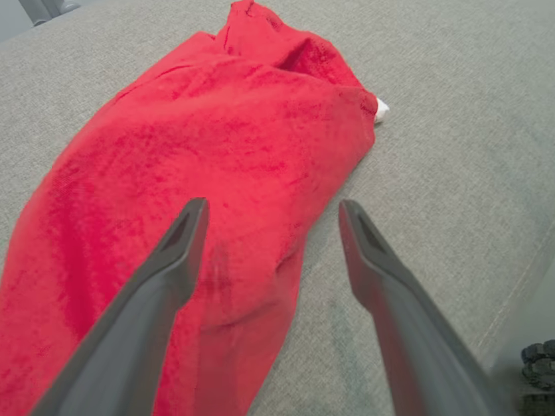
<question>From this vantage point, how far off is the spot at <480, 93> in millimeters? No need to be exact. Digits only.</question>
<answer>262</answer>
<question>Is distance camera to the spot at <500, 322> smaller than 300 mm? Yes or no?</question>
<answer>yes</answer>
<question>What's the camera depth reading for the spot at <18, 47> in millimeters? No need to be exact. Digits only.</question>
<answer>289</answer>
